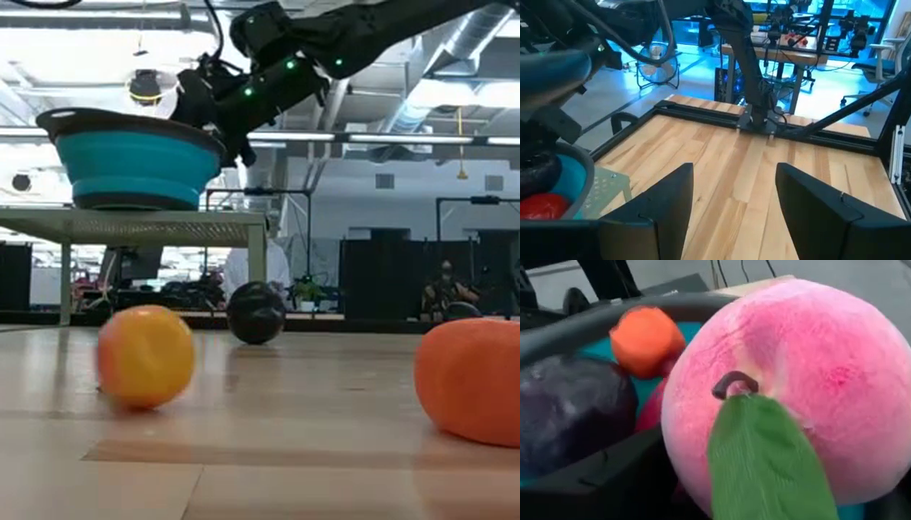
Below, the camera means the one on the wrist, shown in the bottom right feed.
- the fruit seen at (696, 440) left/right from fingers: left: 2.6 cm
